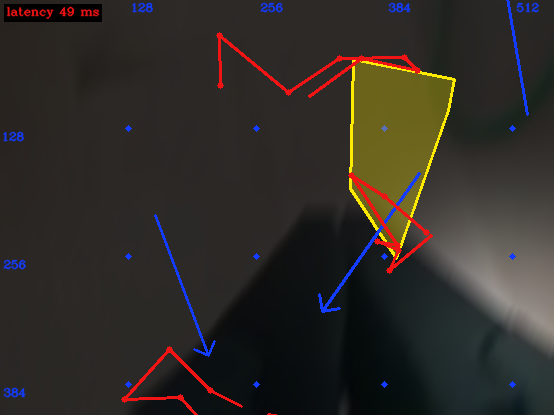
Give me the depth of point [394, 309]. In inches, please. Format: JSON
{"estimate_in": 3.3}
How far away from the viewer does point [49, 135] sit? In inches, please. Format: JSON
{"estimate_in": 9.3}
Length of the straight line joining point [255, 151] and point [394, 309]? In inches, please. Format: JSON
{"estimate_in": 5.7}
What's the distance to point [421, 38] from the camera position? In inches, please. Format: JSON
{"estimate_in": 8.9}
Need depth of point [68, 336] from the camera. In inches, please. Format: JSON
{"estimate_in": 8.5}
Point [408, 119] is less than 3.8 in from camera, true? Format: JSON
{"estimate": false}
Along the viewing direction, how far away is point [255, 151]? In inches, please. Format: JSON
{"estimate_in": 8.8}
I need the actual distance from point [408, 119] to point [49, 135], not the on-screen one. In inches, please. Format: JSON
{"estimate_in": 3.8}
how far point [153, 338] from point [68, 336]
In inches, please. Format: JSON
{"estimate_in": 0.9}
